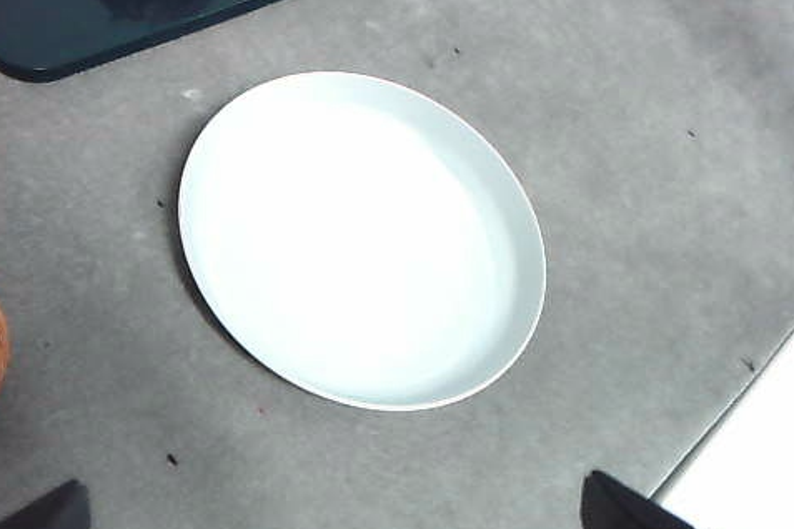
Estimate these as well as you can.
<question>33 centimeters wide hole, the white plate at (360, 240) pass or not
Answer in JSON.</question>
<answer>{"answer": true}</answer>
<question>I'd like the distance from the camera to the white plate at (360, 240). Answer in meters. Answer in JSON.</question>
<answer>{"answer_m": 0.38}</answer>
